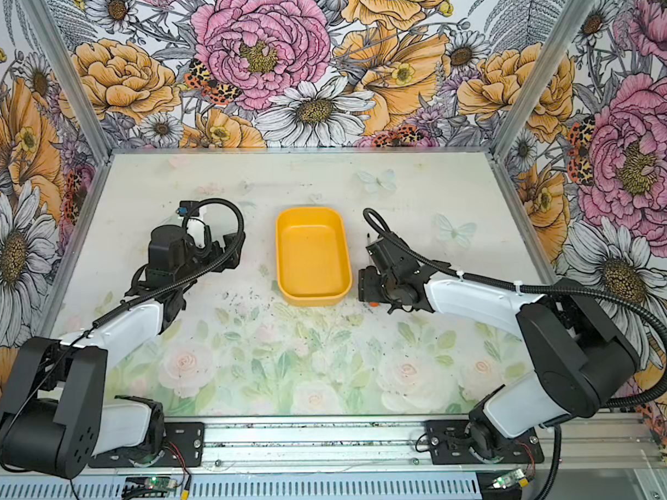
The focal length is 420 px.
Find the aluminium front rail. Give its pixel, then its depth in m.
(290, 444), 0.769 m
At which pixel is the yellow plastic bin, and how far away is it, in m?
(313, 263), 0.996 m
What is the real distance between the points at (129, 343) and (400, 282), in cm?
43.6
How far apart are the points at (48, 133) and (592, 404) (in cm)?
112.0
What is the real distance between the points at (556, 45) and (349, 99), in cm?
50.5
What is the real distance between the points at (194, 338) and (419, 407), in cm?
47.0
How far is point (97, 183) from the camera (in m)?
1.226
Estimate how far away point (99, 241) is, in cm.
104.7
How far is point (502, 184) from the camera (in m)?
1.190
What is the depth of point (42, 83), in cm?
97.1
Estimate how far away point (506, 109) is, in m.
1.178
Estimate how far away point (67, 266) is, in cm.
104.5
